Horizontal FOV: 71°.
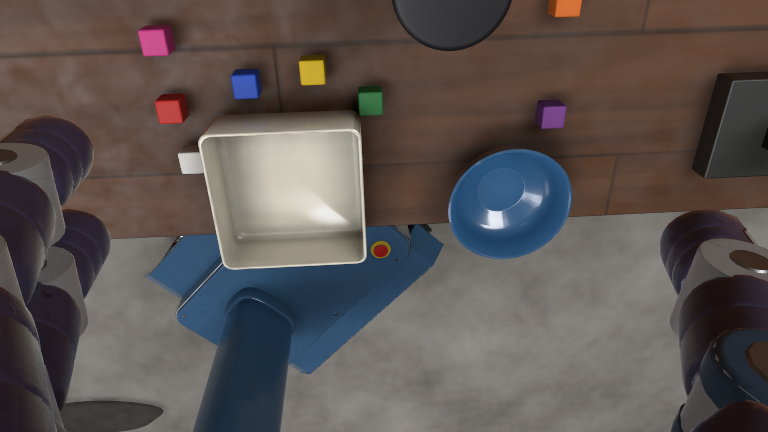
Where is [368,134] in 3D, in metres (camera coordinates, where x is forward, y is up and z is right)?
(0.527, 0.079, -0.015)

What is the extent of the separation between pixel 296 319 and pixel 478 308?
0.64m

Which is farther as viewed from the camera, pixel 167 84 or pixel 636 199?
pixel 636 199

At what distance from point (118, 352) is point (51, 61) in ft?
4.90

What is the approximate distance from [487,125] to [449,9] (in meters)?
0.21

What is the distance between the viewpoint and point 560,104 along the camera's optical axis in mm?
504

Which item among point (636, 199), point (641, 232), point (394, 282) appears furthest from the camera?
point (641, 232)

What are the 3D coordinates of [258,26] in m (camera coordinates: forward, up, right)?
(0.473, 0.165, -0.109)

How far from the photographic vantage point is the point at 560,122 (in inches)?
19.99

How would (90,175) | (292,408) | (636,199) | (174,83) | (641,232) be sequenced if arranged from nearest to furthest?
(174,83)
(90,175)
(636,199)
(641,232)
(292,408)

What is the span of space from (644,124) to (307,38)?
0.34 metres

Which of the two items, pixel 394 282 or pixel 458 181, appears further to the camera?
pixel 394 282

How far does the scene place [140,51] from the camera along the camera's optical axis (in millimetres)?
477

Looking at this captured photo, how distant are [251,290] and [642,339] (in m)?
1.33

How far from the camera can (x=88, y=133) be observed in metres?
0.51

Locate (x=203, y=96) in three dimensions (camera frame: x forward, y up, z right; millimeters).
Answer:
(500, 110, -166)

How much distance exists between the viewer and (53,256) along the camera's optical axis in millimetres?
111

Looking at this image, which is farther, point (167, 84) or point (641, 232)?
point (641, 232)

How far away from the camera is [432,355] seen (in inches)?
71.63

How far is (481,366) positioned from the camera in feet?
6.09

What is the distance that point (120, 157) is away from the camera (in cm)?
52.4

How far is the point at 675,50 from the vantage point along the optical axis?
0.50 m

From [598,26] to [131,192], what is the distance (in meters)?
0.47
